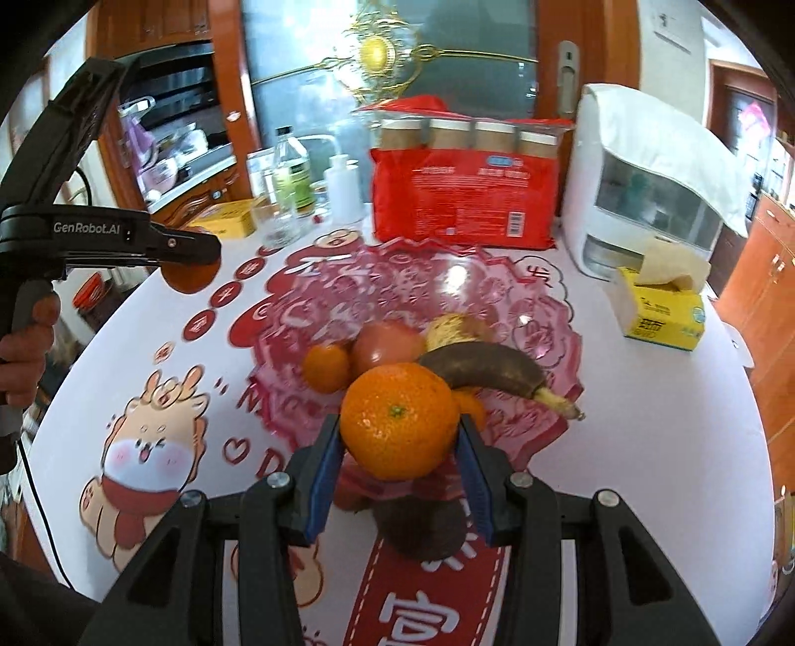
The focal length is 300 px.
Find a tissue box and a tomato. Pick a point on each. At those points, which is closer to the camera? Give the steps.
Tissue box: pixel (227, 220), depth ≈ 51.6 cm
Tomato: pixel (387, 342), depth ≈ 23.9 cm
Compare the depths: 23.9 < 51.6
Closer: tomato
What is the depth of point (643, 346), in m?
0.297
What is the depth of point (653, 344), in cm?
29.7
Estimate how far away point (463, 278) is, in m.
0.325
